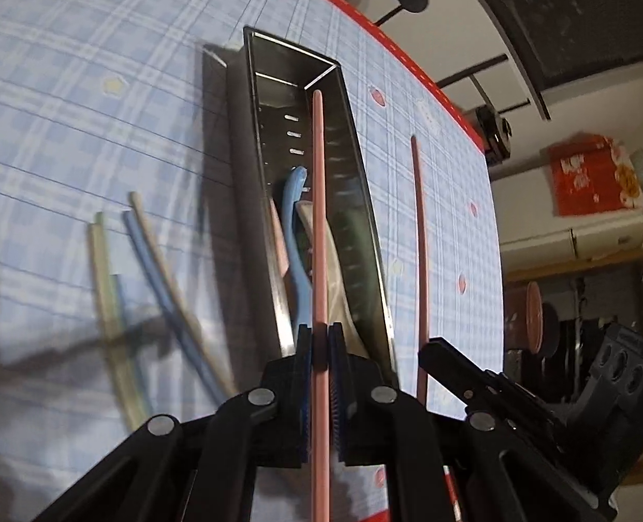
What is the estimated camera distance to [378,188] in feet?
1.035

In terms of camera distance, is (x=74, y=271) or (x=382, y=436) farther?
(x=74, y=271)

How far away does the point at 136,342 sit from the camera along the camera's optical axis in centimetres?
14.6

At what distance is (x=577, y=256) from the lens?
153.3 cm

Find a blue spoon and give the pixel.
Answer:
(292, 215)

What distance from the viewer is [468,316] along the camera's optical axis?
42.2 cm

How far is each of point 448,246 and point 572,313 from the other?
3411 millimetres

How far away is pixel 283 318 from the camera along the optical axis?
16.6cm

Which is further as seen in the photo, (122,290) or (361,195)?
(361,195)

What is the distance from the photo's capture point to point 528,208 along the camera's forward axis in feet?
5.160

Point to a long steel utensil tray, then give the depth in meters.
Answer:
(359,167), 0.232 meters

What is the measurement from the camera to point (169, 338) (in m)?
0.160

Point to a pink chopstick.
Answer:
(318,215)

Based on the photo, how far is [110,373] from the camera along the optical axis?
134mm

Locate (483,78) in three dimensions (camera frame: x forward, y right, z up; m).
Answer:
(1.189, 0.770, 0.858)

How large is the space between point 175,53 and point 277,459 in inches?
9.98

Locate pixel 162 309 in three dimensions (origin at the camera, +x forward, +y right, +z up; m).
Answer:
(0.161, -0.088, -0.027)

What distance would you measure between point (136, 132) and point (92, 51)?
0.078 m

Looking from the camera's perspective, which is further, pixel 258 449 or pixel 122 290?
pixel 122 290

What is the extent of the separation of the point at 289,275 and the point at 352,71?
275 mm
